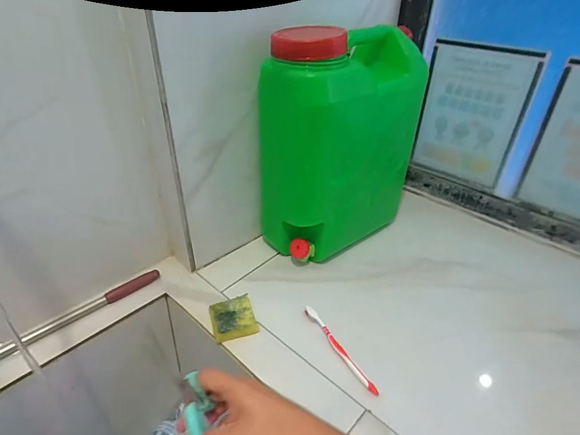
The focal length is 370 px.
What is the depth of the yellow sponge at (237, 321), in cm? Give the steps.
Opposite edges: (211, 326), (254, 313)
True size across the line of sight ~ 7.7 cm
Size in pixels = sqrt((254 - 211)**2 + (326 - 313)**2) = 45 px
Depth = focal length * true size / size in pixels = 370 * 7.7 / 45 = 63.3 cm
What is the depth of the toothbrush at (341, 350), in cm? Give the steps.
Opposite edges: (305, 306), (377, 396)
True size across the line of sight ~ 18.7 cm
Size in pixels = sqrt((377 - 305)**2 + (396 - 306)**2) = 115 px
Depth = focal length * true size / size in pixels = 370 * 18.7 / 115 = 60.2 cm
